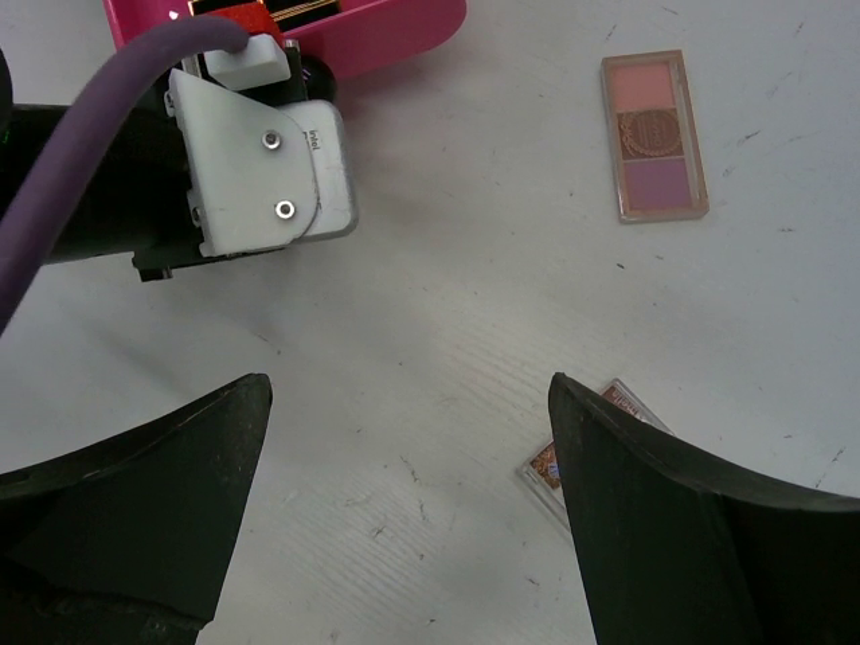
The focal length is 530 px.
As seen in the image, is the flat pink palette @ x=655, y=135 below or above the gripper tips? Above
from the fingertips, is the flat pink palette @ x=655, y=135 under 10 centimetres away No
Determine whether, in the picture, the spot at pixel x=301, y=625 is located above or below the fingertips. Below
